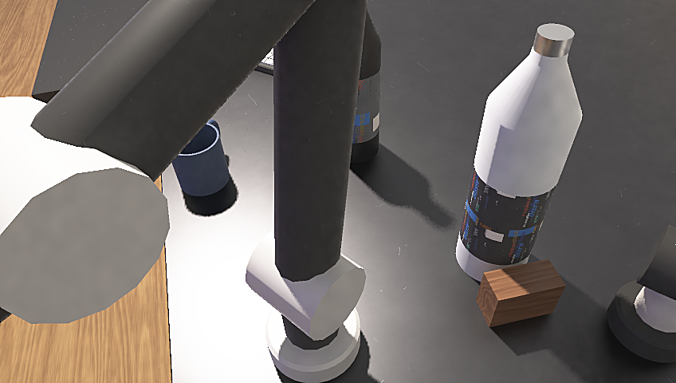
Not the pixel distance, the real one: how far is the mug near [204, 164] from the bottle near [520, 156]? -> 432 millimeters
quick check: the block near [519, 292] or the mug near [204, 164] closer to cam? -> The block
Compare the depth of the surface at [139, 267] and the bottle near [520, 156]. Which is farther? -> The bottle near [520, 156]
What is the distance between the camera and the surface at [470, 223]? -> 572 millimeters
